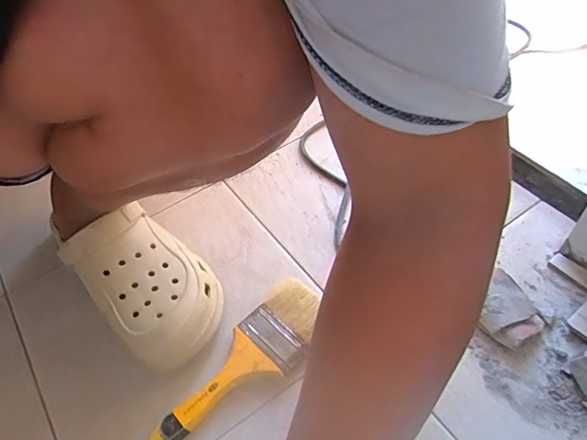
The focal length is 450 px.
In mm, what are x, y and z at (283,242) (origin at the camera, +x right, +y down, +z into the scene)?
(-12, 29, 559)

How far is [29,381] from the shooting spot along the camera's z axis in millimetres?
469

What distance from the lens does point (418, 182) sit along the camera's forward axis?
0.716 feet

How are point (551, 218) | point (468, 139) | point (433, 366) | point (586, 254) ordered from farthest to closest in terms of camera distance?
point (551, 218) → point (586, 254) → point (433, 366) → point (468, 139)

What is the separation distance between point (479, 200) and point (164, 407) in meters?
0.359

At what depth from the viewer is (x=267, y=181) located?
24.59 inches

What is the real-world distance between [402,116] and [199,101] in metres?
0.087

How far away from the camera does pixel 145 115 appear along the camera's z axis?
0.693 feet

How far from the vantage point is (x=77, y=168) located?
0.268m

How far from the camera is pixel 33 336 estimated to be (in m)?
0.503

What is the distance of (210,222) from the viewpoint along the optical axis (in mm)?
587

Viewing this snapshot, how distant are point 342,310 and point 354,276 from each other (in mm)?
22

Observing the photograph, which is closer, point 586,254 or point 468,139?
point 468,139

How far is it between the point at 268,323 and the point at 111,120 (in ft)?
0.979

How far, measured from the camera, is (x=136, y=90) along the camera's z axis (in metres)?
0.200

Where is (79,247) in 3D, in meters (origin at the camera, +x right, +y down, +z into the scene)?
(-0.210, 0.027, 0.448)

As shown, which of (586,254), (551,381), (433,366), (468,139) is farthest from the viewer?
(586,254)

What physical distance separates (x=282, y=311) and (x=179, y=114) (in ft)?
0.993

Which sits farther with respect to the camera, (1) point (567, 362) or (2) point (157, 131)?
(1) point (567, 362)

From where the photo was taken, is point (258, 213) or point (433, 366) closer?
point (433, 366)

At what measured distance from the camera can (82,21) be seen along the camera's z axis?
18.2cm

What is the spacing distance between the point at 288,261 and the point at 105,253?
0.654 ft

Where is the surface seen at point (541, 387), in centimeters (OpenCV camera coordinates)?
(22.8, 15.4, 40.5)
